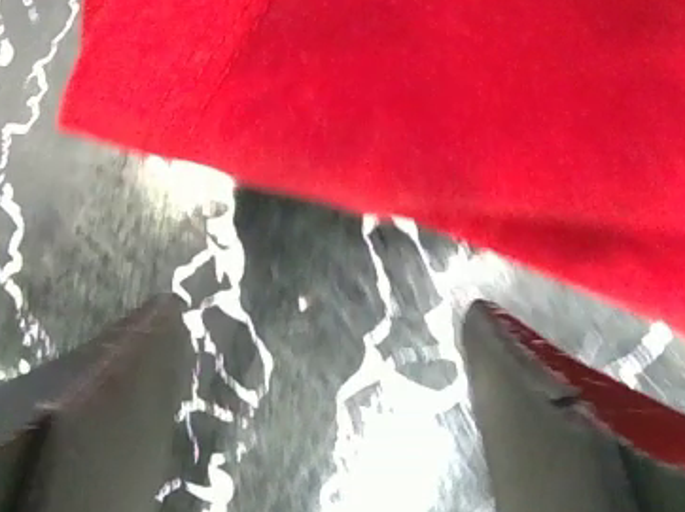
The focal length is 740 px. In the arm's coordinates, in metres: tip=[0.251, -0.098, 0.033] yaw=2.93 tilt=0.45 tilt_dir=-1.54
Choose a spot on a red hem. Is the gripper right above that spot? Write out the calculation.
Red hem: pixel (483, 48)
Where the gripper would land: (338, 264)
Gap right in the image ≈ 0.027 m
Gap up in the image ≈ 0.053 m
Image right, in the arm's axes = (cos(yaw), sin(yaw)) = (cos(2.93), sin(2.93)) = (-0.978, 0.210)
Image up, in the arm's axes = (-sin(yaw), cos(yaw)) = (-0.210, -0.978)
Move = gap right × image right + gap up × image up = 0.027 × (-0.978, 0.210) + 0.053 × (-0.210, -0.978) = (-0.038, -0.046) m
New position = tip + move = (0.251, -0.098) + (-0.038, -0.046) = (0.213, -0.144) m
Distance to move = √((-0.038)² + (-0.046)²) = 0.060 m
Lined up (within 0.02 m)? 0.060 ≥ 0.02, so no
